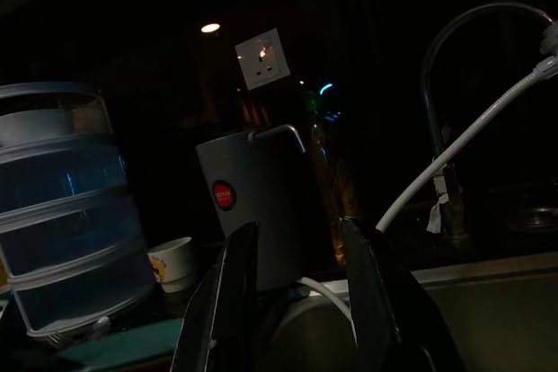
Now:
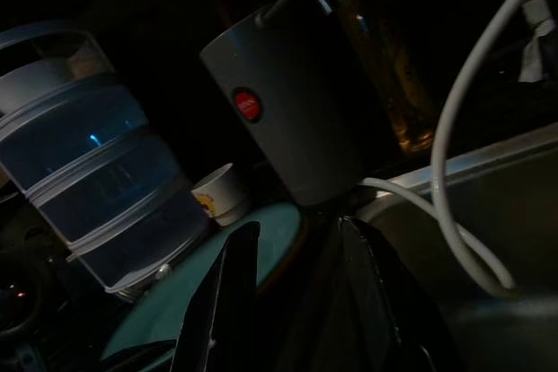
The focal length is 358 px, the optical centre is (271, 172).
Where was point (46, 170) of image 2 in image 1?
[19, 203]
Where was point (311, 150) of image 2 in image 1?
[265, 244]
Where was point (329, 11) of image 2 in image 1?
[303, 151]
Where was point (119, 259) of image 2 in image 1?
[55, 304]
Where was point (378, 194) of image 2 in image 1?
[311, 293]
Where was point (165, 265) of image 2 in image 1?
[105, 317]
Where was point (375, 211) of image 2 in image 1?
[305, 307]
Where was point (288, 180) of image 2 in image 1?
hidden
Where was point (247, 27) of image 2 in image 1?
[241, 139]
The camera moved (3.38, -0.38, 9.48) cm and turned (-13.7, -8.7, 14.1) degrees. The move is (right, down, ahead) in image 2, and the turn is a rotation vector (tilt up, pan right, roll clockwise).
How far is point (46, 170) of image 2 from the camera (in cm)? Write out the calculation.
Match in image 1: (19, 203)
Lens distortion: small
Without the rotation = (19, 203) rotated by (13.7, 8.7, -14.1) degrees = (98, 167)
Parallax in x = 98 - 46 = 52 px
Pixels from centre = 98 - 271 = -173 px
Depth = (focal length * move right - pixels from centre * move ahead) / parallax = (358 * 3.38 - (-173) * 9.48) / 52 = (1210.04 - (-1640.04)) / 52 = 2850.08 / 52 = 54.8 cm
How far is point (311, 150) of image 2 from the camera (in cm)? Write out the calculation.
Match in image 1: (265, 244)
Lens distortion: small
Without the rotation = (265, 244) rotated by (13.7, 8.7, -14.1) degrees = (326, 151)
Parallax in x = 326 - 311 = 15 px
Pixels from centre = 326 - 271 = 55 px
Depth = (focal length * move right - pixels from centre * move ahead) / parallax = (358 * 3.38 - 55 * 9.48) / 15 = (1210.04 - 521.4) / 15 = 688.64 / 15 = 45.9 cm
